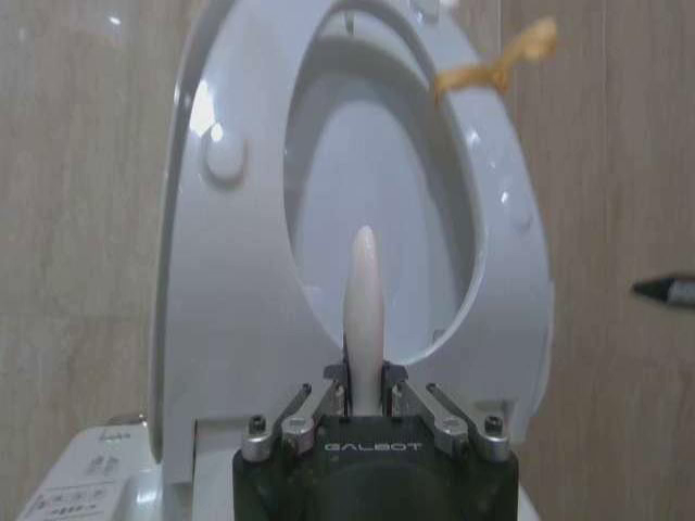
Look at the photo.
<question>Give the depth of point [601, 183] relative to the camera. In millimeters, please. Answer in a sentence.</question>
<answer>Seen from the camera, point [601, 183] lies at a depth of 657 mm.</answer>
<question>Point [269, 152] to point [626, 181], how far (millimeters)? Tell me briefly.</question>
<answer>Going straight from point [269, 152] to point [626, 181] covers 641 mm.</answer>
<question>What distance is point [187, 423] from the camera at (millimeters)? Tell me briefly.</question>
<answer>Point [187, 423] appears at a camera distance of 264 mm.</answer>
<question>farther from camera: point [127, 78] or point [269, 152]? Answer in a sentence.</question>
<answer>Comparing point [127, 78] with point [269, 152], the object at greater depth is point [127, 78].</answer>
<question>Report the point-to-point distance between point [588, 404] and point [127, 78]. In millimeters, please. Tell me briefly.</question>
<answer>Between point [588, 404] and point [127, 78], the distance is 945 mm.</answer>
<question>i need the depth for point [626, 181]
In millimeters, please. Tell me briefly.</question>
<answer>By my estimate, point [626, 181] is 615 mm from the camera.</answer>
